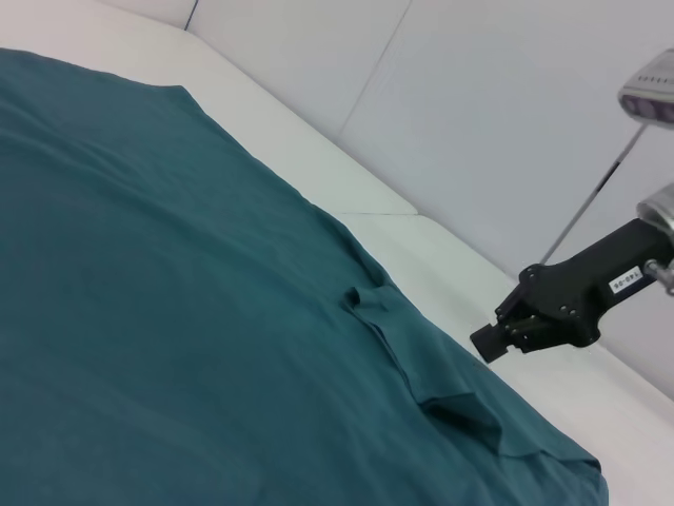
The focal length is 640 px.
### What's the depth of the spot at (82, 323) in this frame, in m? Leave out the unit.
0.357

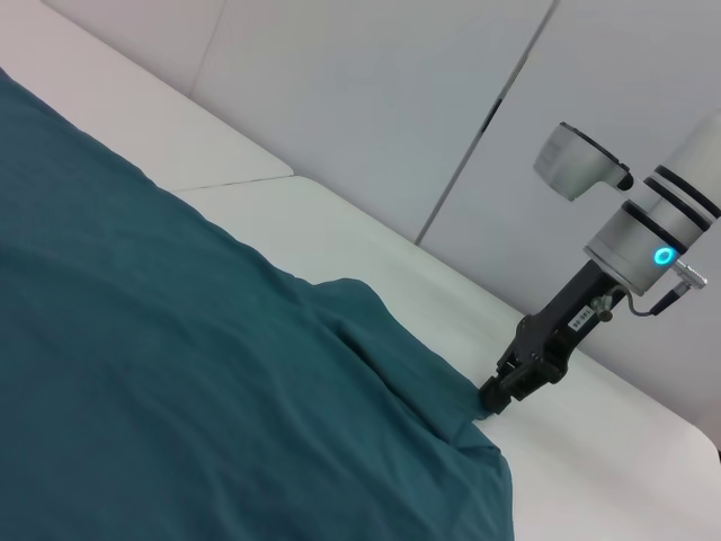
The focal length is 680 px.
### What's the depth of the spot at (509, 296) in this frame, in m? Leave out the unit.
0.833

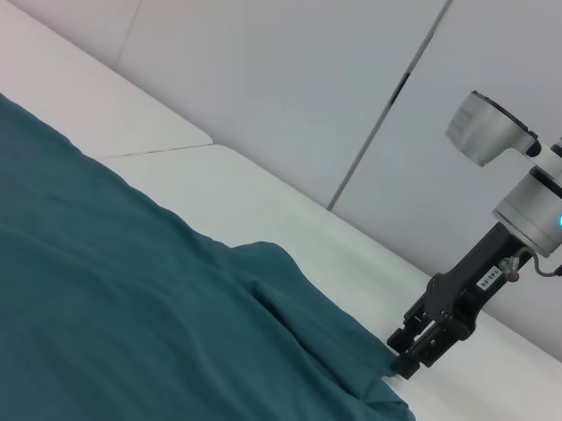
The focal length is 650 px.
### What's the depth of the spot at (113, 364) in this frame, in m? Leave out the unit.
0.389

